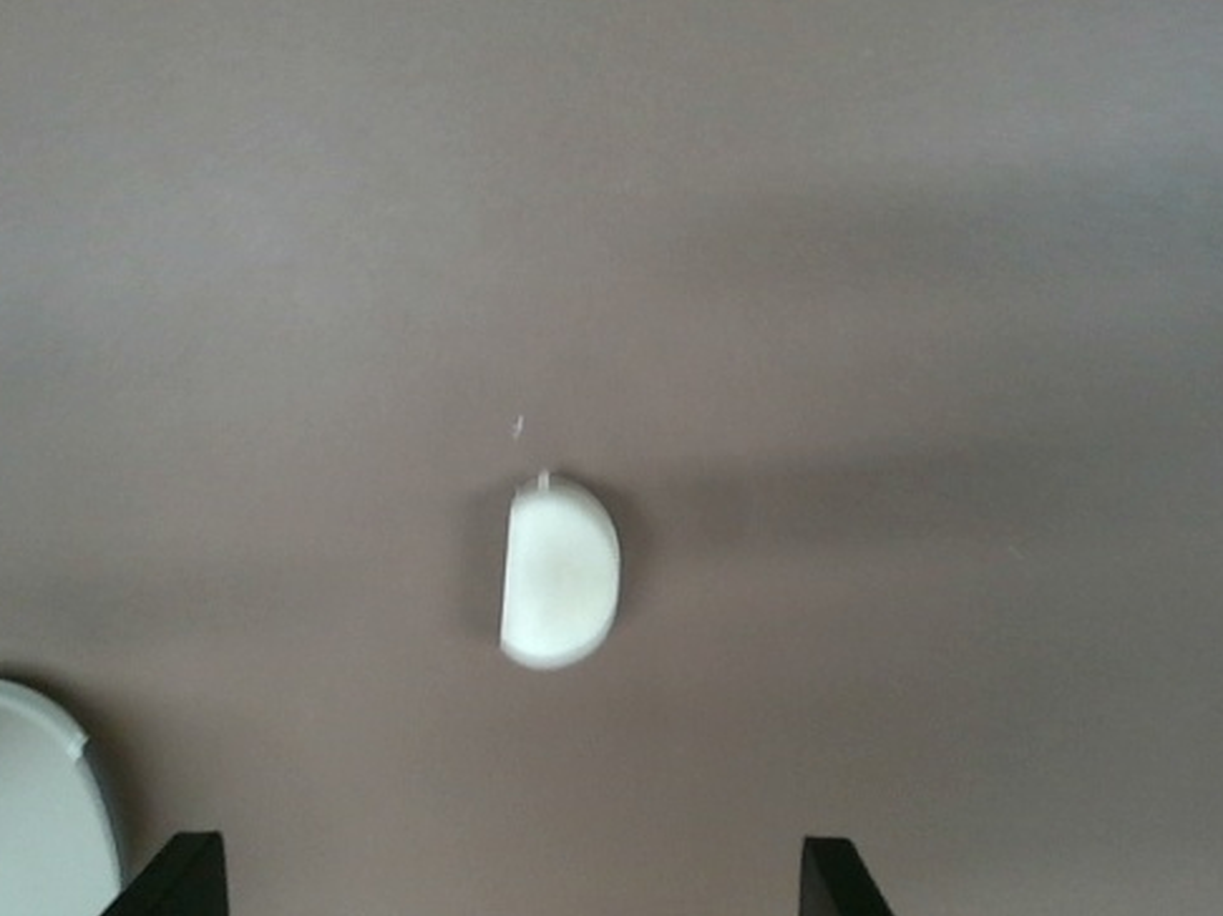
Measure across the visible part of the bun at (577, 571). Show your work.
Actual size ~ 4.0 cm
Edges: (507, 567), (620, 575)
Apparent size = sqrt((620 - 507)**2 + (575 - 567)**2) = 113 px
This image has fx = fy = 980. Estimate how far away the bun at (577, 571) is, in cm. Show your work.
Distance = focal length * actual size / apparent size = 980 * 4.0 / 113 = 34.7 cm
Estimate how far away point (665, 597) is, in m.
0.384
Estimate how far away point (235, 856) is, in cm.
42.3
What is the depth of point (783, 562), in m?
0.379
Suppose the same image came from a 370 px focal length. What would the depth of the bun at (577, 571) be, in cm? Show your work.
Distance = focal length * actual size / apparent size = 370 * 4.0 / 113 = 13.1 cm
